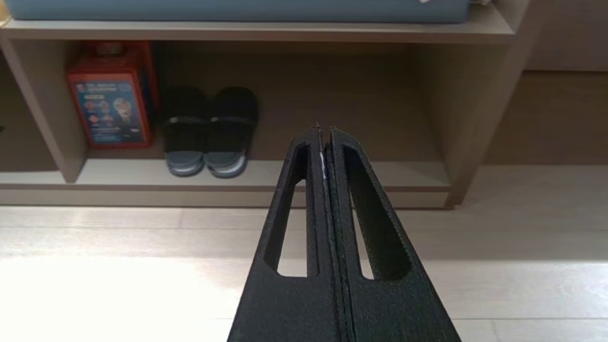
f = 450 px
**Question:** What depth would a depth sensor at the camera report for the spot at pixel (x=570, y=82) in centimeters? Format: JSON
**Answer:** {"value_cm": 132.9}

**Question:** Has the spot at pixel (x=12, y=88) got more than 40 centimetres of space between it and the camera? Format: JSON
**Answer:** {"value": true}

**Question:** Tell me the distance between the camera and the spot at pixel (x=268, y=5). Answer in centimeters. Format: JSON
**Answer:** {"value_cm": 66.6}

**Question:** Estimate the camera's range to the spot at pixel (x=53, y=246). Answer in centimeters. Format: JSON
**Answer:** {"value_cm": 88.2}

